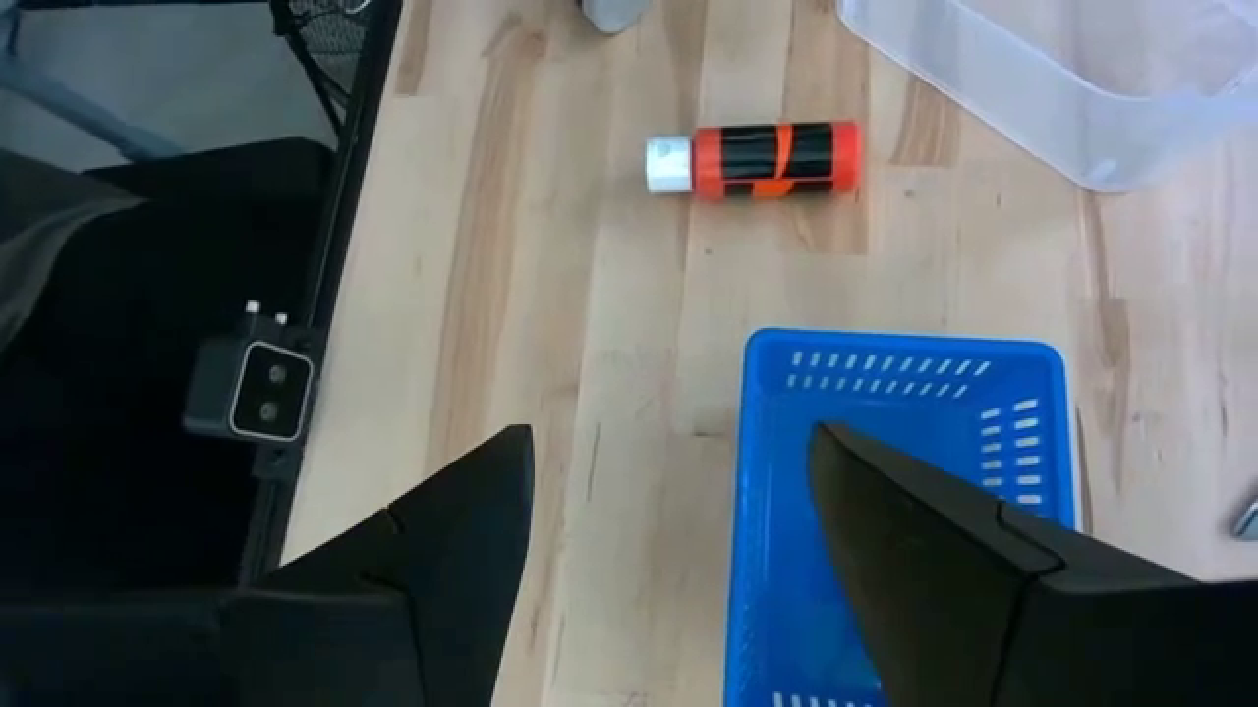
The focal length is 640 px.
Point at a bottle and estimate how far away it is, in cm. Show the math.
Pixel: (749, 160)
Edge pixels: (645, 166), (859, 157)
Size in pixels = √((859 − 645)² + (166 − 157)²) = 214 px
Real size ≈ 9.8 cm
Distance = focal length × real size / size in pixels = 640 × 9.8 / 214 = 29.3 cm
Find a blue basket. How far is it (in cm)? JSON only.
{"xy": [958, 399], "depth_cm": 27.4}
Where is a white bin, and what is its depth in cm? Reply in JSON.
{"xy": [1121, 101], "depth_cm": 25.6}
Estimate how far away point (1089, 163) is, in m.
0.293
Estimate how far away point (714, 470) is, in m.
0.293
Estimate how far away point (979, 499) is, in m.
0.078
